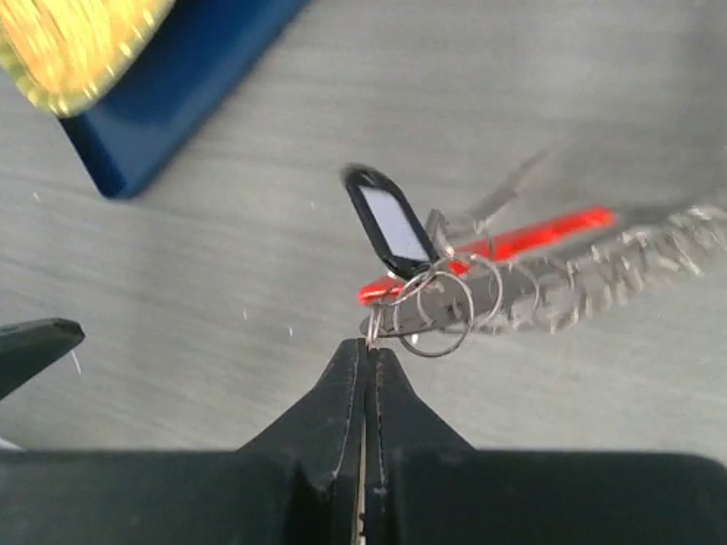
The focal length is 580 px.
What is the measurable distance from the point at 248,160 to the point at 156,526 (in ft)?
1.092

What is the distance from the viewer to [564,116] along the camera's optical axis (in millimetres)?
270

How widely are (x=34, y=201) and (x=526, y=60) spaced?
0.366 m

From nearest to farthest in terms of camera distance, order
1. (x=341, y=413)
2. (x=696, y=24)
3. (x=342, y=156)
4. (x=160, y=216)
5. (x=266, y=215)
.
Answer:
(x=341, y=413)
(x=696, y=24)
(x=342, y=156)
(x=266, y=215)
(x=160, y=216)

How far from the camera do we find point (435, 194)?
11.86 inches

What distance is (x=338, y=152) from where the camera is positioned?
323mm

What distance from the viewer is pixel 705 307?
0.830ft

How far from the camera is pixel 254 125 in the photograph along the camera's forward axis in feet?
1.129

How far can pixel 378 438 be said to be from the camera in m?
0.086

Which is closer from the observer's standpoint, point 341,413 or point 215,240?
point 341,413

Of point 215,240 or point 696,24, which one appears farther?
point 215,240

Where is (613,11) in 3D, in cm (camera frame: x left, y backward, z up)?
(-11.2, -25.6, 11.7)

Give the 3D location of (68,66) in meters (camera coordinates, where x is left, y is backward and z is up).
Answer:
(0.189, -0.374, 0.132)

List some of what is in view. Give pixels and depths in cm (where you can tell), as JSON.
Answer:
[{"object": "table", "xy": [610, 71], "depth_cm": 25.9}, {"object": "keyring", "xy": [451, 290]}]

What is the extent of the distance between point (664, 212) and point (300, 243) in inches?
7.58

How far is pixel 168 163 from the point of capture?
0.375m

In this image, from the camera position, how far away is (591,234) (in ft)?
0.885

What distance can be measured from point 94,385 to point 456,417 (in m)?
0.281
